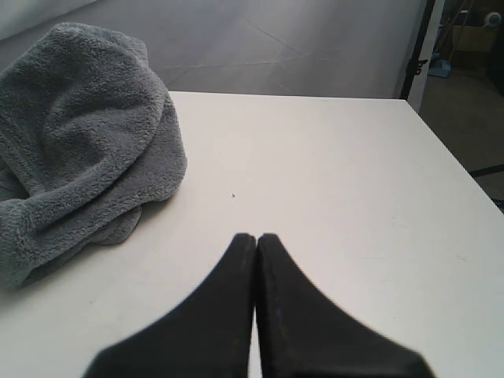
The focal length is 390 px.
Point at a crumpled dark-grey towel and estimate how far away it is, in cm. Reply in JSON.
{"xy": [78, 149], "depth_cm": 34.2}
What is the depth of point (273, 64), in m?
1.101
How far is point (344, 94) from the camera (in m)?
1.148
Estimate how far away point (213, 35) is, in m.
1.045
